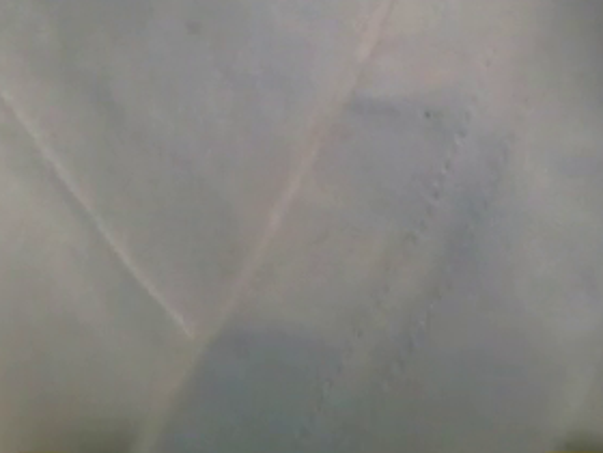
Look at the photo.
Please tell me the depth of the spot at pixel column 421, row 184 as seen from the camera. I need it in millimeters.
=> Looks like 111 millimeters.
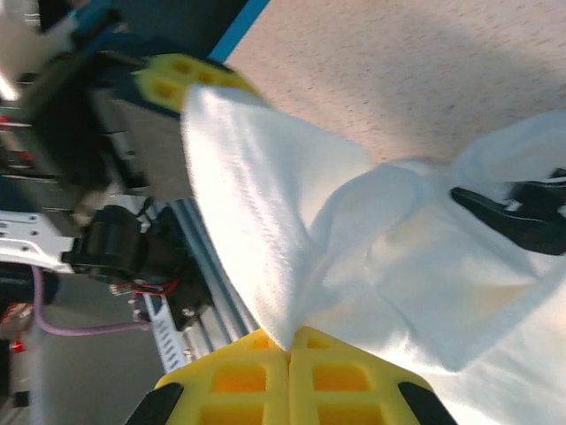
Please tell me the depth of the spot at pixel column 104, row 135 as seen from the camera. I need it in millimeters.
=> Looks like 148 millimeters.
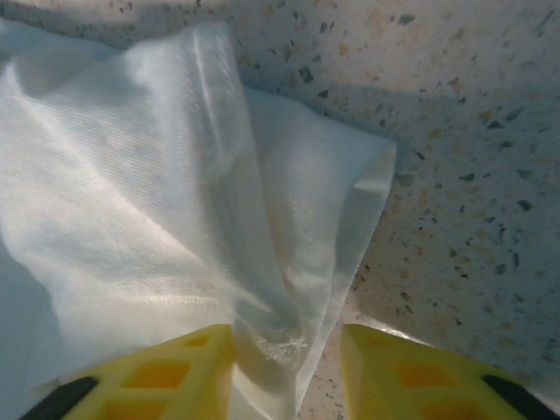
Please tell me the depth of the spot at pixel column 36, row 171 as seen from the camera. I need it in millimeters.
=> Looks like 101 millimeters.
